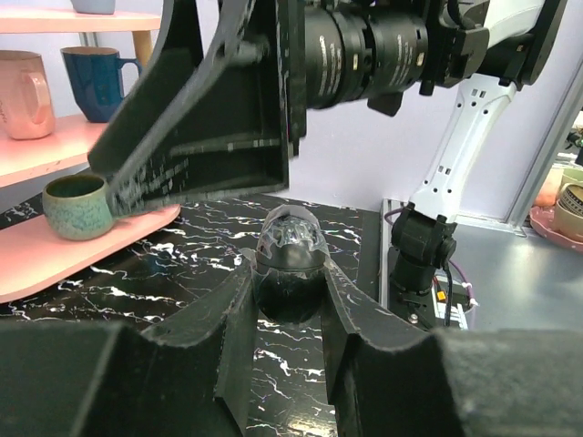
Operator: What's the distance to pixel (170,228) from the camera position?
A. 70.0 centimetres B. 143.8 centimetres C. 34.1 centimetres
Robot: A. 70.0 centimetres
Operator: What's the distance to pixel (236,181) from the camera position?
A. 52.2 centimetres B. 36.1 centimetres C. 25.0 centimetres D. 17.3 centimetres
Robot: D. 17.3 centimetres
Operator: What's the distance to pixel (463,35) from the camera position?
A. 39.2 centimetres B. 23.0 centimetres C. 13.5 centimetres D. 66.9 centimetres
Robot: B. 23.0 centimetres
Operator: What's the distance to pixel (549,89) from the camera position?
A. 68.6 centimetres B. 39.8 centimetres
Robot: A. 68.6 centimetres
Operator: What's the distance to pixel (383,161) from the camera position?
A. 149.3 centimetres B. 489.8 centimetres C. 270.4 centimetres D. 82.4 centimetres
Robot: D. 82.4 centimetres
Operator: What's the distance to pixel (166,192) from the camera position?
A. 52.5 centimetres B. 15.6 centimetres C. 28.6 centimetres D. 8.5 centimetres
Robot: B. 15.6 centimetres
